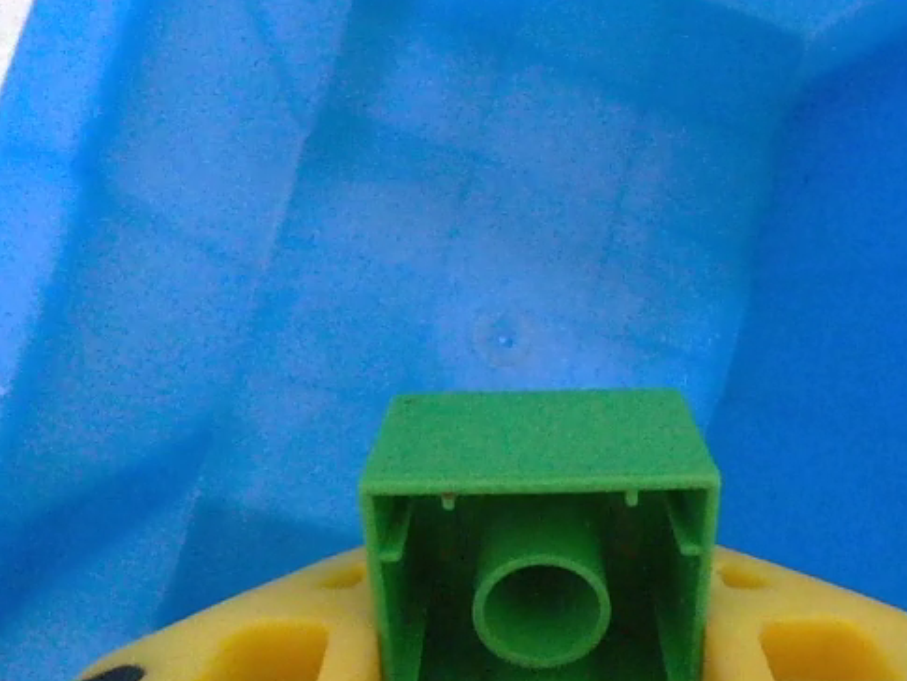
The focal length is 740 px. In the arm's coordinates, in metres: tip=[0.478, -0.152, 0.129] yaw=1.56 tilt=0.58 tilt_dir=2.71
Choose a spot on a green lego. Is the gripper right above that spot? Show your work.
Green lego: at (539, 474)
Going straight down, the gripper lands at: (541, 585)
Error right in the image ~ -0.008 m
Error up in the image ~ 0.019 m
Image right, in the arm's axes = (cos(yaw), sin(yaw)) = (cos(1.56), sin(1.56)) = (0.011, 1.000)
Image up, in the arm's axes = (-sin(yaw), cos(yaw)) = (-1.000, 0.011)
Move = error right * image right + error up * image up = -0.008 * (0.011, 1.000) + 0.019 * (-1.000, 0.011) = (-0.019, -0.008) m
Target = tip + move = (0.478, -0.152) + (-0.019, -0.008) = (0.459, -0.160) m
Distance to move = sqrt((-0.019)**2 + (-0.008)**2) = 0.021 m
Lined up (within 0.02 m)? 0.021 >= 0.02, so no
